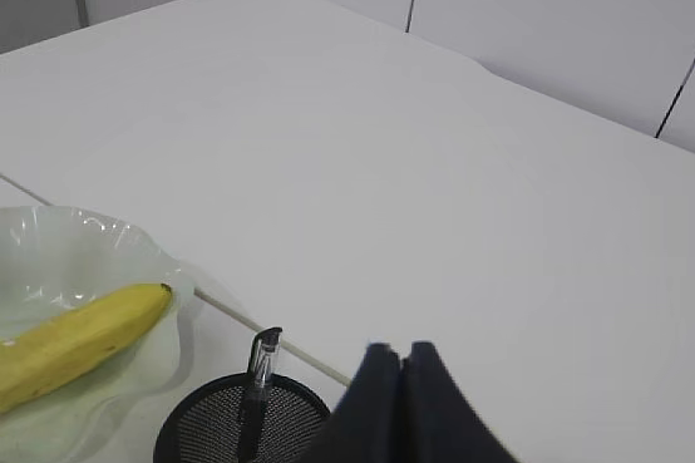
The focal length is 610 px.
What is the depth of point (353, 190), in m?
0.635
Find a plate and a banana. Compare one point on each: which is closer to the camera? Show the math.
Plate: at (77, 237), depth ≈ 46.0 cm
Banana: at (69, 341), depth ≈ 39.1 cm
Depths: 39.1 < 46.0
Closer: banana
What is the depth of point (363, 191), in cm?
63.6
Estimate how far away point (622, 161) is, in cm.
76.9
